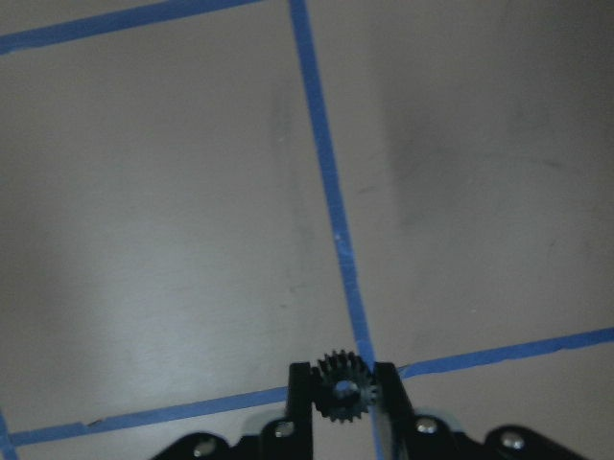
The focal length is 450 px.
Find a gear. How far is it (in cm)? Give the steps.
Location: (346, 390)
Opposite edges: (341, 351), (348, 418)
Span in pixels = √((348 - 341)² + (418 - 351)²) = 67 px
Real span ≈ 2.1 cm
Distance = focal length · real span / span in pixels = 450 · 2.1 / 67 = 14.1 cm
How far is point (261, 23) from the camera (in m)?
0.247
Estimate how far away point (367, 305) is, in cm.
27.8
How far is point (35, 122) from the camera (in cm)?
25.5
